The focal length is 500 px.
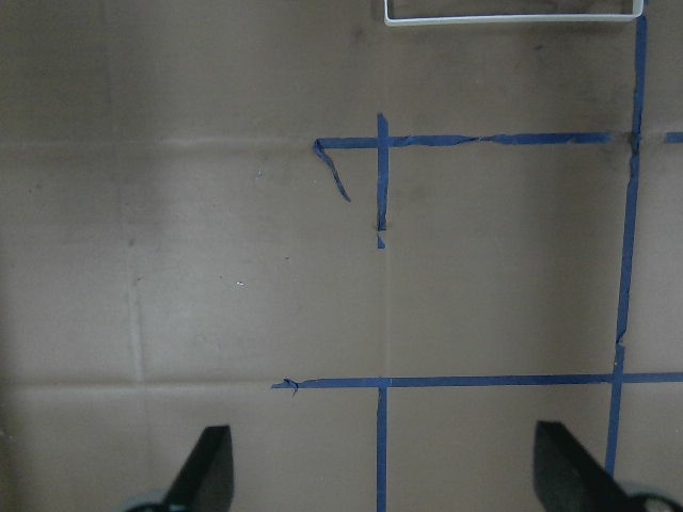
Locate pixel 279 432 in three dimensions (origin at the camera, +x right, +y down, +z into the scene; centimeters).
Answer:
(-6.7, 18.2, 51.3)

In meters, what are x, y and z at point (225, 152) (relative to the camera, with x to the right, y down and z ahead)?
(-0.111, -0.098, 0.466)

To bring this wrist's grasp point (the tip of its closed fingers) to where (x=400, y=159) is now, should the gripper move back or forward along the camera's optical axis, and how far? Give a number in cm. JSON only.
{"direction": "forward", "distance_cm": 30.7}

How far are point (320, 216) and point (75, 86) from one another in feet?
0.837

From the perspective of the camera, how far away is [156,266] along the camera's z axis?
0.484 meters

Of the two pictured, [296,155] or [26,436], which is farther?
[26,436]

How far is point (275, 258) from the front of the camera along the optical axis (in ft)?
1.584

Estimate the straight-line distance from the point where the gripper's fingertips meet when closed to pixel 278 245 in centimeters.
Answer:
33.6

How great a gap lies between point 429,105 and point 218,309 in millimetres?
282

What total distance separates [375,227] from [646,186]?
0.261m

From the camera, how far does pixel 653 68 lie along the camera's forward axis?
1.488 feet

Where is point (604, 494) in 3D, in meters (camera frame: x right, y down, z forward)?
(0.058, 0.053, 0.110)

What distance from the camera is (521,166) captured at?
468mm

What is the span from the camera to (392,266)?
48.4 centimetres

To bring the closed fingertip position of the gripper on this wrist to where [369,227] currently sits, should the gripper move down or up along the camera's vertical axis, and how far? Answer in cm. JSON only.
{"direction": "up", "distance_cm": 8.5}

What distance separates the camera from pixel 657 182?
18.52 inches

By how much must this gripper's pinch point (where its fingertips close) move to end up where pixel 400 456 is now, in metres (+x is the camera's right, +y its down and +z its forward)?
(0.048, 0.151, 0.357)

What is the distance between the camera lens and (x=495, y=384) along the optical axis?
50.3 cm

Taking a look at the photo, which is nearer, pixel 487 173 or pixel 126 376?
pixel 487 173

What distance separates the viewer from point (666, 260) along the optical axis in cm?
48.2

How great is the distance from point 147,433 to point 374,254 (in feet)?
0.980

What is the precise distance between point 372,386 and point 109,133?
1.157 ft

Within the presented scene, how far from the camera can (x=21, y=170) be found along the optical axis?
18.43 inches

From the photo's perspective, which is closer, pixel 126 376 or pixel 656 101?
pixel 656 101

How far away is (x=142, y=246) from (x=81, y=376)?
150mm
